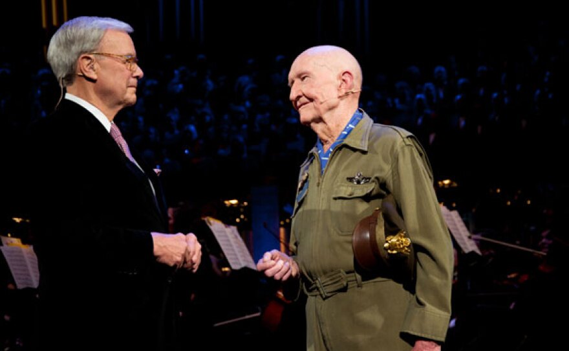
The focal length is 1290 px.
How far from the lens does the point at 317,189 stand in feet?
16.1

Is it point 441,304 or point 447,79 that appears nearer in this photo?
point 441,304

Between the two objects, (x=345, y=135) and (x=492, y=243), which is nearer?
(x=345, y=135)

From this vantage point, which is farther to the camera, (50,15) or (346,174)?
(50,15)

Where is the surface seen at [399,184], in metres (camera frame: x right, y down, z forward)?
(0.39, 0.03, 4.45)

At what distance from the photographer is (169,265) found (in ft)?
13.1

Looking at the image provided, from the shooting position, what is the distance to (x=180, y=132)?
1644 cm

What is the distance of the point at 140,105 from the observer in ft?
57.4

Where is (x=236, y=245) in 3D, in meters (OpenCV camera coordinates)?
(-0.39, 0.56, 10.43)

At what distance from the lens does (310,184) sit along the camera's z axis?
16.6 feet

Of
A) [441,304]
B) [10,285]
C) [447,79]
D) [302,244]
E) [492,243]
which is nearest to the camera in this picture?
[441,304]

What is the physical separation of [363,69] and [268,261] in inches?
701

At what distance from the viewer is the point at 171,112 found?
55.5 ft

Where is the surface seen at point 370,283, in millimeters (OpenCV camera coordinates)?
(299, 372, 4469)

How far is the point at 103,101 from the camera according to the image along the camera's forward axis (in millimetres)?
4437

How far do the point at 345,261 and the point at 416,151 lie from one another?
47 centimetres

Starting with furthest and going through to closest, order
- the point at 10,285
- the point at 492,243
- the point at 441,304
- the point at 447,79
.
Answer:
1. the point at 447,79
2. the point at 492,243
3. the point at 10,285
4. the point at 441,304

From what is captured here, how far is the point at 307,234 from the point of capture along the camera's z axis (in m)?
4.84

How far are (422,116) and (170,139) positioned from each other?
130 inches

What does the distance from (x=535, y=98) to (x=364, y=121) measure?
1242 centimetres

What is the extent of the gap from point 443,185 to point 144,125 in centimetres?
414

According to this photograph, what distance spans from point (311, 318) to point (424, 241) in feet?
2.19

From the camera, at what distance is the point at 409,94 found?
18437mm
